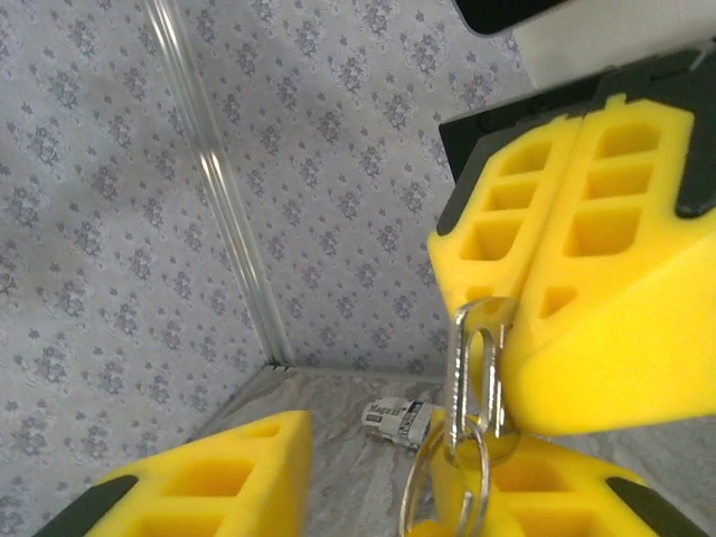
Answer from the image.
Of point (223, 200) and point (122, 111), the one in front from the camera's view is point (122, 111).
Straight-line distance, point (272, 326) to the printed tag at pixel (397, 418): 401mm.
How much farther point (415, 285) is than the printed tag at pixel (397, 418) from the camera: 147mm.
From the look of it, point (564, 25) is 115mm from the camera.
The range from the camera to point (272, 326) is 915mm.
The estimated depth of point (684, 427) from the camera is 526mm.
Seen from the camera, point (489, 34) lies at a depth of 113mm.
